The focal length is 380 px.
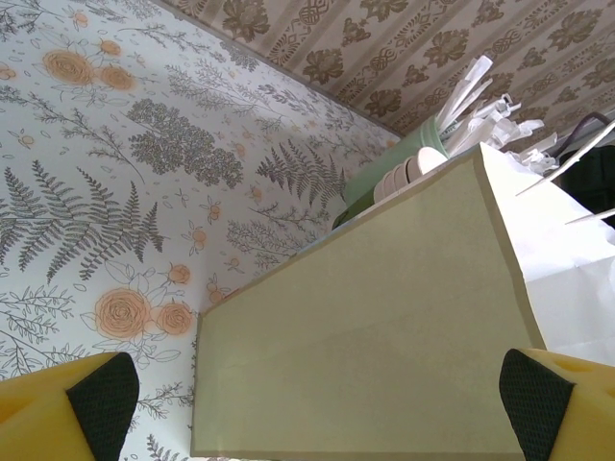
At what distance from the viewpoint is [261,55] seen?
574 mm

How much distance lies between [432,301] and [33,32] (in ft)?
1.371

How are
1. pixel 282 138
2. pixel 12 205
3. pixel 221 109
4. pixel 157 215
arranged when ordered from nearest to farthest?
1. pixel 12 205
2. pixel 157 215
3. pixel 221 109
4. pixel 282 138

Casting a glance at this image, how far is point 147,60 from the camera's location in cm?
41.0

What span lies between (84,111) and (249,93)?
0.698 ft

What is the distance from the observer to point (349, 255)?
18.8cm

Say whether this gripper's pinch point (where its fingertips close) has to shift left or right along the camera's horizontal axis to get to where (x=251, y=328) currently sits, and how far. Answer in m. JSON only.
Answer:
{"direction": "left", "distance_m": 0.042}

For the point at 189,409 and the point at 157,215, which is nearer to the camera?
the point at 189,409

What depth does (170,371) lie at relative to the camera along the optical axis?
0.969 ft

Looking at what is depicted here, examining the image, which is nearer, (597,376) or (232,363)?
(597,376)

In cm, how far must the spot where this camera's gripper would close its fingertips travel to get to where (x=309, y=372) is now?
10.8

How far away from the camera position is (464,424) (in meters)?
0.125

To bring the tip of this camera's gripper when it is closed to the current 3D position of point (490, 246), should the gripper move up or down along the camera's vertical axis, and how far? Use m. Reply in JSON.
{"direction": "up", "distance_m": 0.029}

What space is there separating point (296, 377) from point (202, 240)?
199 mm

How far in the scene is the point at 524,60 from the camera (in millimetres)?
622

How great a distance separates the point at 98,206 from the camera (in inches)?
12.32

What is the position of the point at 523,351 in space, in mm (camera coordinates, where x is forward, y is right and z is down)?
(85, 49, 28)

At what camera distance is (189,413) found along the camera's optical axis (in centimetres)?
29.1

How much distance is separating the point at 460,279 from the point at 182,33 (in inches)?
18.57

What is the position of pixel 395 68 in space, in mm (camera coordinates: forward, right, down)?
(618, 140, -270)

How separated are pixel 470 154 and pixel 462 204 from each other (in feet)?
0.065

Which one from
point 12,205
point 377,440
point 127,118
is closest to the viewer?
point 377,440

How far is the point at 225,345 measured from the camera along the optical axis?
274 millimetres

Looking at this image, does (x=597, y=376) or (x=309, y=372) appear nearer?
(x=597, y=376)

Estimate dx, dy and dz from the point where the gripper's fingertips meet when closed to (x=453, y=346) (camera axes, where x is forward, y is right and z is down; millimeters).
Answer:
(41, 49, 7)

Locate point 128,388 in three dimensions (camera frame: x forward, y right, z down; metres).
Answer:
(0.091, -0.045, 0.039)

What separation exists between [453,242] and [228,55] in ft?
1.508
